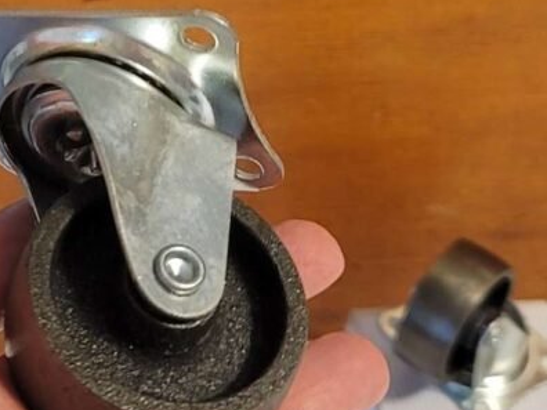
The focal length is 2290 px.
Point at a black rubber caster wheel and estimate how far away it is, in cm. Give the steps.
Location: (142, 352)
Endpoints: (7, 311), (293, 376)
Size in pixels = sqrt((293 - 7)^2 + (376 - 311)^2) = 293 px
Physical size: about 4.8 cm
Distance from the camera = focal length * physical size / size in pixels = 2290 * 4.8 / 293 = 37.5 cm
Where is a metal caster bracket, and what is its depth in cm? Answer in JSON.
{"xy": [126, 130], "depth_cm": 37.5}
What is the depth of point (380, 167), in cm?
43.8
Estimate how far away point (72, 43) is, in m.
0.380
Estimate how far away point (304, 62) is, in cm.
42.4
